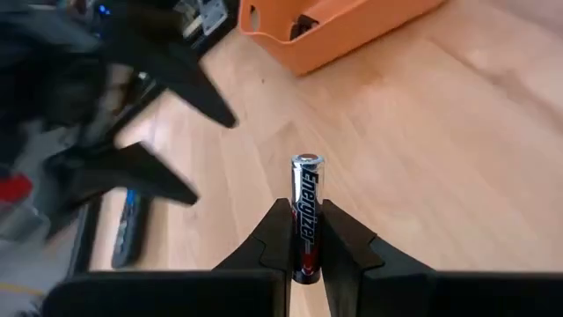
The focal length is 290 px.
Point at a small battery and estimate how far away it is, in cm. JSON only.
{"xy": [308, 163], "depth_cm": 8.3}
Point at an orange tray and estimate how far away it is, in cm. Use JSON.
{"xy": [347, 22], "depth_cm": 24.8}
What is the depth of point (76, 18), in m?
0.137
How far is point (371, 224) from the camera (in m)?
0.194
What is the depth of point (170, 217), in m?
0.332
